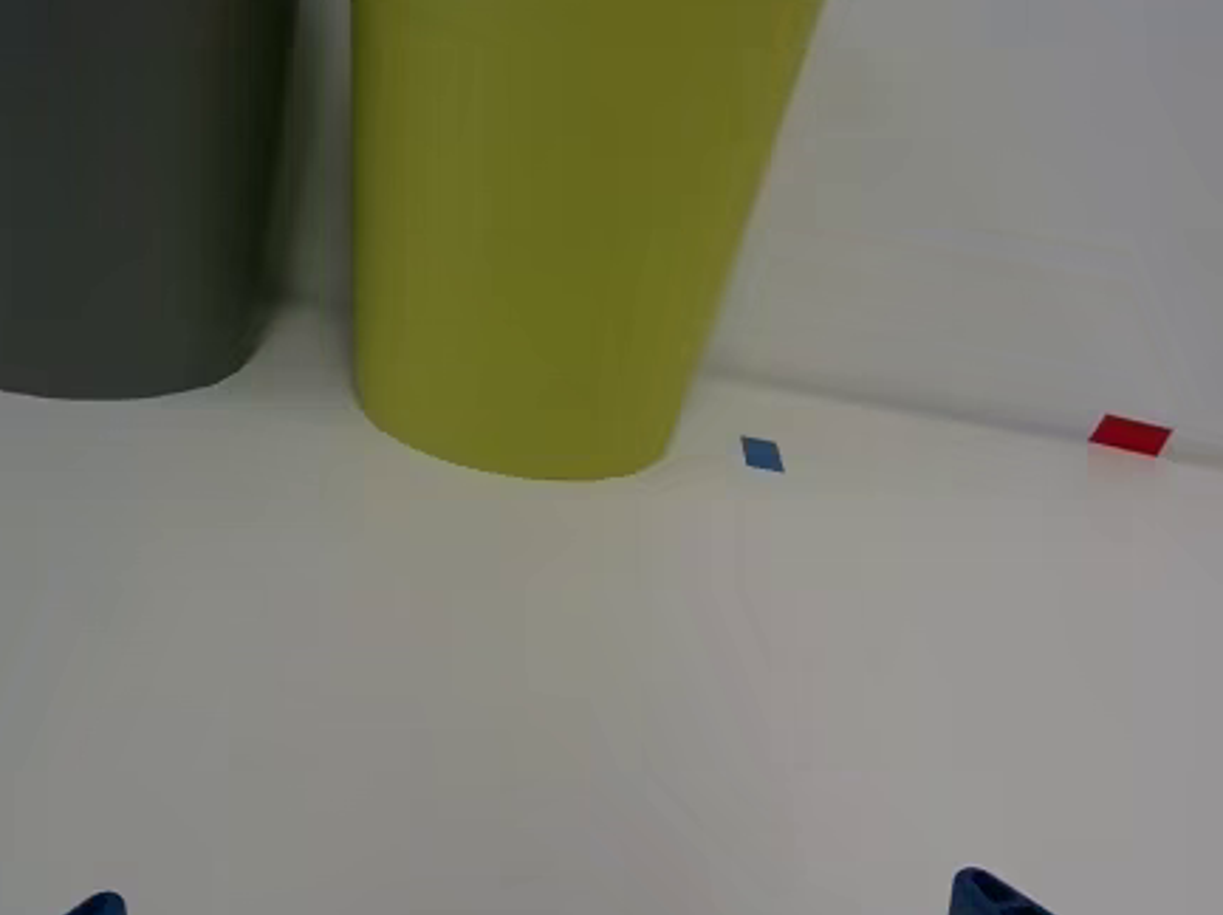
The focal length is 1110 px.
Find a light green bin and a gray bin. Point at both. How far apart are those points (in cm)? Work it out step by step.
Light green bin: at (577, 153), depth ≈ 41.0 cm
Gray bin: at (80, 83), depth ≈ 40.4 cm
Gap in the image plane ≈ 18.5 cm
Depth gap = 41.0 - 40.4 = 0.6 cm
Total distance = √(gap in the image plane² + depth gap²) = √(18.5² + 0.6²) = 18.5 cm
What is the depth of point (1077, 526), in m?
0.557
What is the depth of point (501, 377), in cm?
46.5
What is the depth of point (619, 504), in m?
0.487
